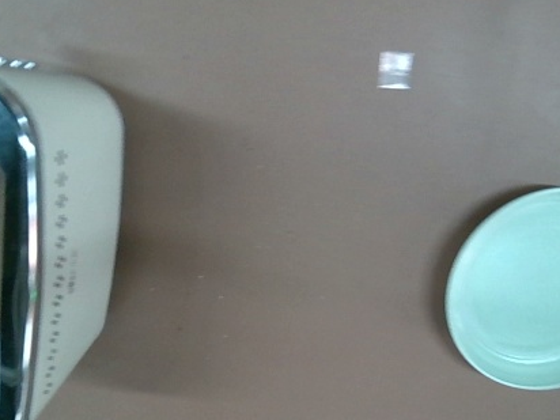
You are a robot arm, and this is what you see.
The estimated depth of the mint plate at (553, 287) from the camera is 48.5 cm.
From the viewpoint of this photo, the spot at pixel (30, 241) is 29.9 cm away.
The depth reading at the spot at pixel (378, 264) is 48.7 cm.
